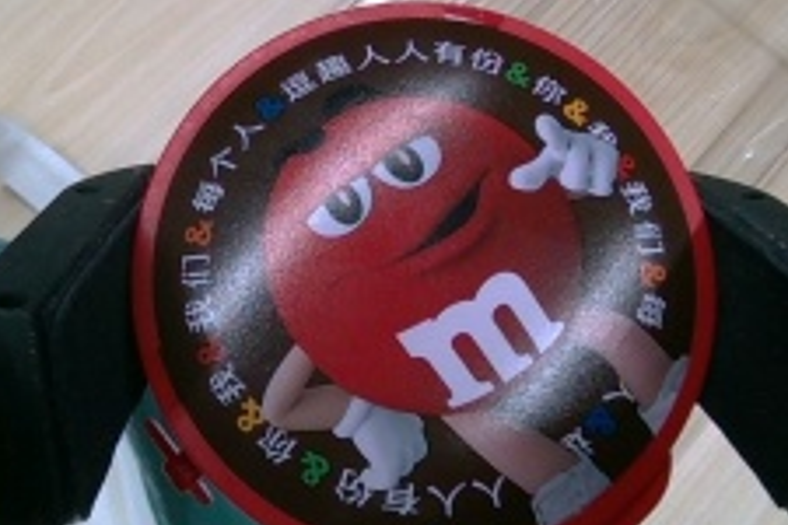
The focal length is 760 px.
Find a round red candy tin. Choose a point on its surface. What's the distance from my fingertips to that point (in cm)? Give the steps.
Where the fingertips would meet: pixel (425, 271), depth ≈ 11.4 cm
Round red candy tin: pixel (425, 302), depth ≈ 8.3 cm
Forward = object depth − fingertip depth = 8.3 − 11.4 = -3.1 cm
Right of the fingertips ≈ -0.3 cm
Down from the fingertips ≈ 0.1 cm
Total distance = √(forward² + right² + down²) = √((-3.1)² + (-0.3)² + 0.1²) = 3.1 cm
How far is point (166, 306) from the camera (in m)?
0.085
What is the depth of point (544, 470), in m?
0.081
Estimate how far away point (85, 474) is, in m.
0.077
